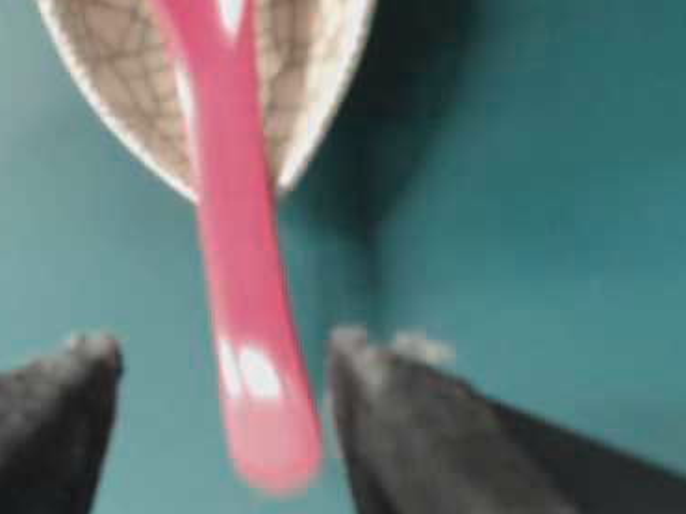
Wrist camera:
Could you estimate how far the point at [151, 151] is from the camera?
Its depth is about 223 millimetres.

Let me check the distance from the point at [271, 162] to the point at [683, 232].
Best guess: 81 millimetres.

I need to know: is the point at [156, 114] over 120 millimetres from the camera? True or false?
True.

